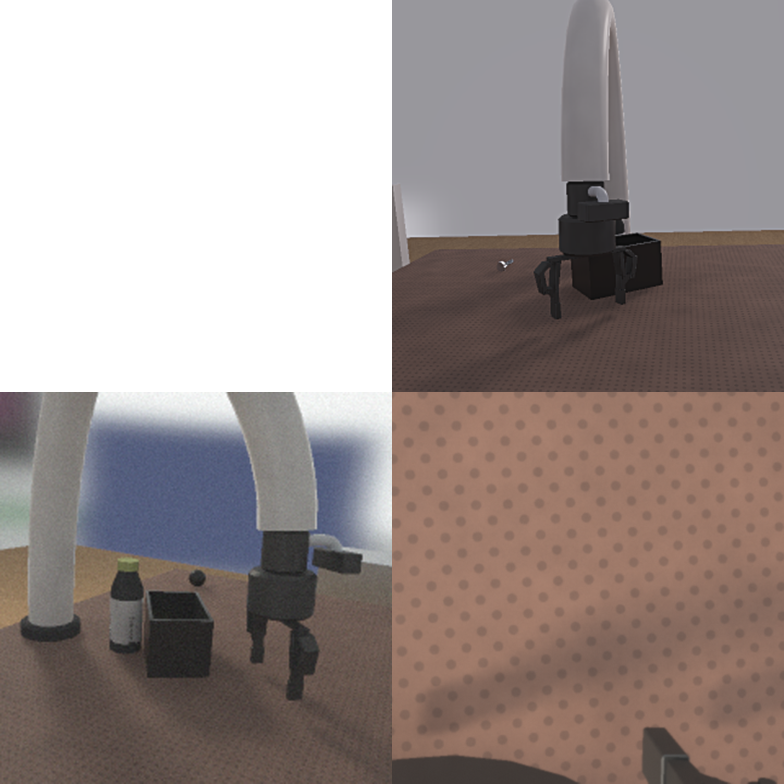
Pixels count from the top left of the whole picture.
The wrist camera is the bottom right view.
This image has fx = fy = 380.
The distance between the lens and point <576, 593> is 15.5 cm.
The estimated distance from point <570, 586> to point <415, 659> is 6.8 cm.
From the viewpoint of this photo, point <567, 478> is 15.4 cm away.
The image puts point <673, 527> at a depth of 16.2 cm.
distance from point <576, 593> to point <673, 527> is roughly 4.9 cm
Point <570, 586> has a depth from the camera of 15.5 cm.
